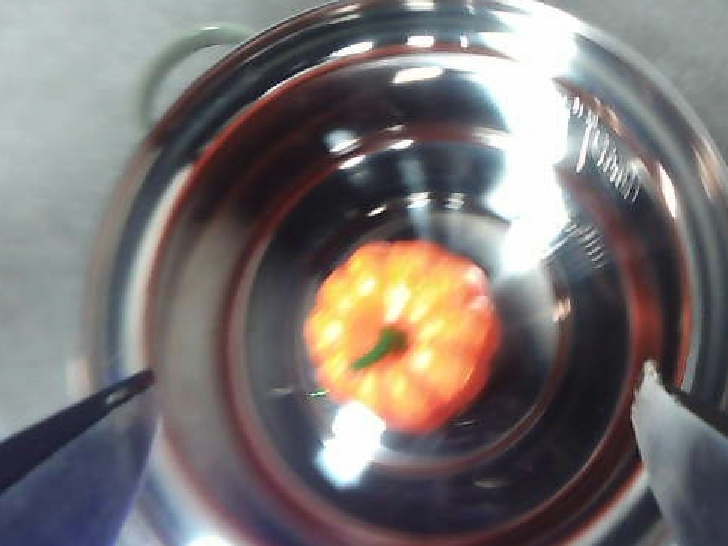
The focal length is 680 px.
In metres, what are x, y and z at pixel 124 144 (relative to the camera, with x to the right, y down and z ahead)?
(-0.151, -0.082, 0.439)

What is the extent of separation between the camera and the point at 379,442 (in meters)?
0.306

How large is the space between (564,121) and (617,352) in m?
0.099

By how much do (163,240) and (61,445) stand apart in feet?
0.672

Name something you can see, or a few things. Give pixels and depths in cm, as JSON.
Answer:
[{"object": "orange pumpkin", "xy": [403, 334], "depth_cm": 26.3}]

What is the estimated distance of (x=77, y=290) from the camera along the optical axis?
0.420m

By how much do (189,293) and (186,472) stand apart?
0.259 ft

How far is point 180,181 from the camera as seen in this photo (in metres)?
0.289

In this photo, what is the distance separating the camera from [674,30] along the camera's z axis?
14.85 inches

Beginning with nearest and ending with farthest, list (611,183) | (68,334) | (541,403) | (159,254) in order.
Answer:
(611,183)
(159,254)
(541,403)
(68,334)

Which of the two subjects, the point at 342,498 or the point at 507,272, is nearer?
the point at 342,498

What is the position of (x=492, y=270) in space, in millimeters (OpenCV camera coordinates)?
(64, -1, 334)

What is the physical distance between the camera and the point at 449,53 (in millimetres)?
269

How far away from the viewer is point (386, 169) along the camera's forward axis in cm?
33.0

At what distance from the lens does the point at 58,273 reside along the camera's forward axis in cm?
42.5

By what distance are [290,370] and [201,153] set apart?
10.8cm

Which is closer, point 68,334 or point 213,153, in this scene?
point 213,153

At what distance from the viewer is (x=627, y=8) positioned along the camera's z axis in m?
0.387
